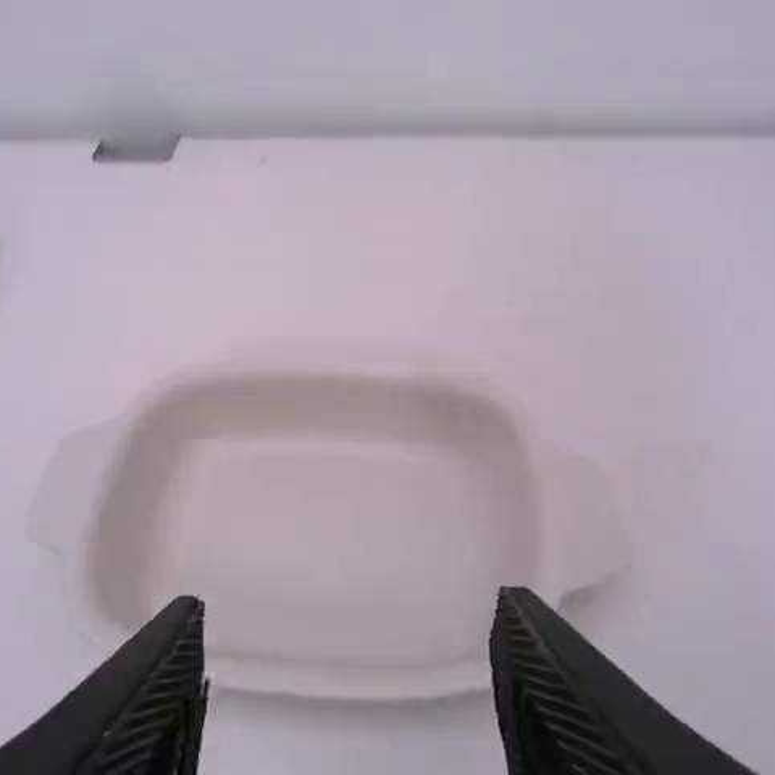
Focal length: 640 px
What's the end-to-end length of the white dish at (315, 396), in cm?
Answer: 25.4
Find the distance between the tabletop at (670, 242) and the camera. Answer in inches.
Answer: 15.8
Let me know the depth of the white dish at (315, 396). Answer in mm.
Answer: 311
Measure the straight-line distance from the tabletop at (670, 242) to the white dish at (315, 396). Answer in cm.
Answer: 25.8
